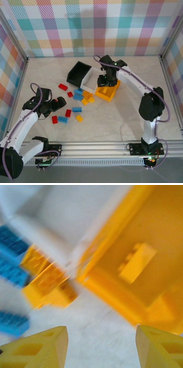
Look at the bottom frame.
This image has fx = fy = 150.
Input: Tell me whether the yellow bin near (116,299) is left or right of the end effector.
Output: Right
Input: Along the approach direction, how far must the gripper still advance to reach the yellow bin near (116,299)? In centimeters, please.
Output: 9.0cm
